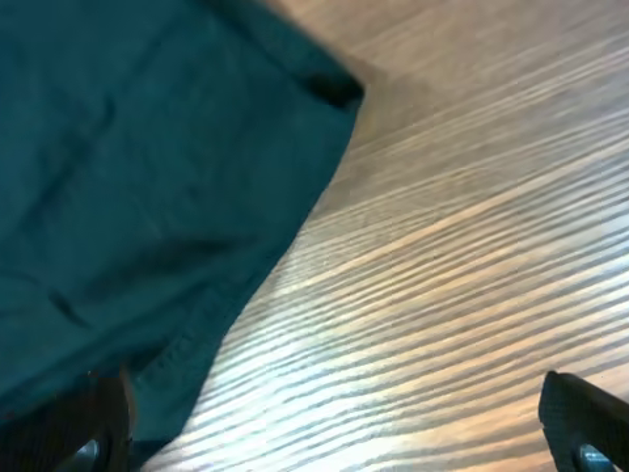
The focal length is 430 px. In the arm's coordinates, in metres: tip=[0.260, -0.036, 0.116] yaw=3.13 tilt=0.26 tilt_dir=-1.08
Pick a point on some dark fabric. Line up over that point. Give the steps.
Dark fabric: at (142, 118)
Where the gripper would land: (379, 252)
Error right in the image ≈ -0.127 m
Error up in the image ≈ 0.069 m
Image right, in the arm's axes = (cos(yaw), sin(yaw)) = (cos(3.13), sin(3.13)) = (-1.000, 0.012)
Image up, in the arm's axes = (-sin(yaw), cos(yaw)) = (-0.012, -1.000)
Move = error right × image right + error up × image up = -0.127 × (-1.000, 0.012) + 0.069 × (-0.012, -1.000) = (0.126, -0.071) m
Goal = tip + move = (0.260, -0.036) + (0.126, -0.071) = (0.386, -0.107) m
Length of the move = √(0.126² + (-0.071)²) = 0.145 m
Lined up to begin with (within 0.02 m)? 0.145 ≥ 0.02, so no
